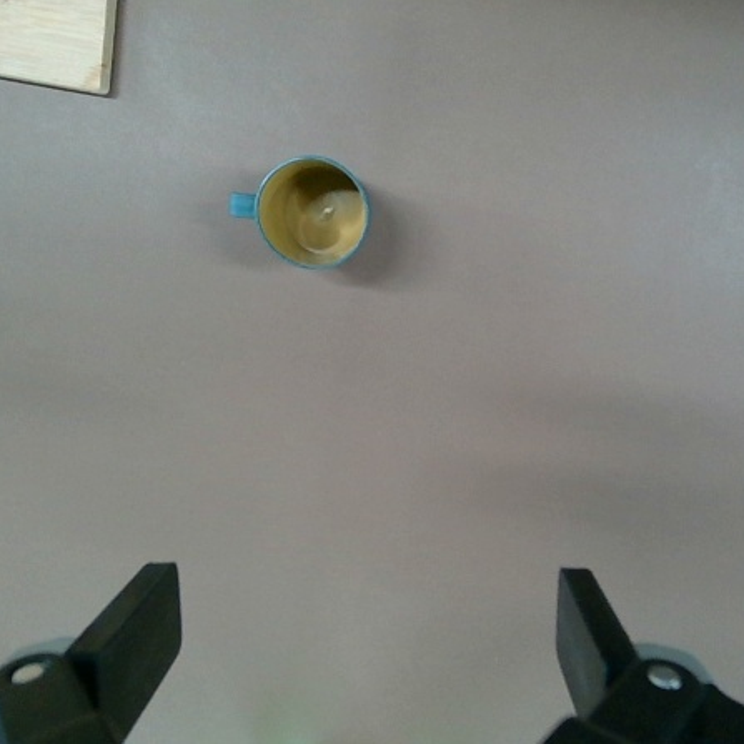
With respect to the gripper, is the cup located on the left or on the right?
A: left
B: right

A

If the hand keeps moving straight where it points, how far until the fingertips are level with the cup?
A: 237 mm
B: 414 mm

B

